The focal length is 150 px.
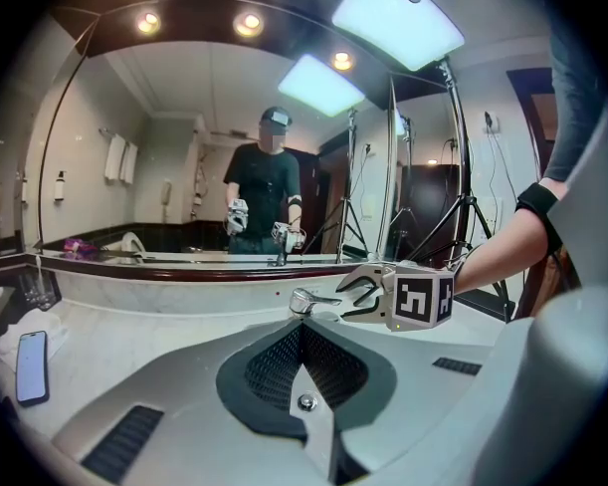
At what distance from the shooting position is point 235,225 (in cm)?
67.0

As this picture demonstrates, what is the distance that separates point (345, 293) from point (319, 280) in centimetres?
14.9

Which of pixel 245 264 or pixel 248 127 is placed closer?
pixel 245 264

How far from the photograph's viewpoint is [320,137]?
5.521ft

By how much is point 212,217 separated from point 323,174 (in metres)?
1.706

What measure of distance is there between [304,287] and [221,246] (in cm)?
204.7

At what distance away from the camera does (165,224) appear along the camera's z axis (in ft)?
4.189

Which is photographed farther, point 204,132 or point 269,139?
point 204,132

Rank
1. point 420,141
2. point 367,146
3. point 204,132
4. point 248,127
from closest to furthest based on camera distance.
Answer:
point 420,141 → point 367,146 → point 204,132 → point 248,127

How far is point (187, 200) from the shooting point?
4.784 ft

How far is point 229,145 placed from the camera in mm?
1775

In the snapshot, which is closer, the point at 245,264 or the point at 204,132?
the point at 245,264

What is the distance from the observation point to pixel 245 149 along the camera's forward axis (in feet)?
2.941

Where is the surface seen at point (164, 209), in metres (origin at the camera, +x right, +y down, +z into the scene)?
(-1.482, -0.357, 1.234)

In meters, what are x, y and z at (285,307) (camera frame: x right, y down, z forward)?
(-0.058, 0.198, 0.439)

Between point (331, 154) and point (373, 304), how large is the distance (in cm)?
183.1

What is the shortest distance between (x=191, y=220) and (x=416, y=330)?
89.98 inches

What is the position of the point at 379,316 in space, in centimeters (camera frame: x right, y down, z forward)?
(12.6, 12.2, 22.0)

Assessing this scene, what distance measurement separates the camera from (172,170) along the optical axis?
119.0 cm

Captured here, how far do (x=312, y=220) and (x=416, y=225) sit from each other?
1.446 meters

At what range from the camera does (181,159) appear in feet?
3.991

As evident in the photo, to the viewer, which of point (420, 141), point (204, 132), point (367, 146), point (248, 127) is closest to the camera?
point (420, 141)

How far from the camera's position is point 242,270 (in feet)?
1.210
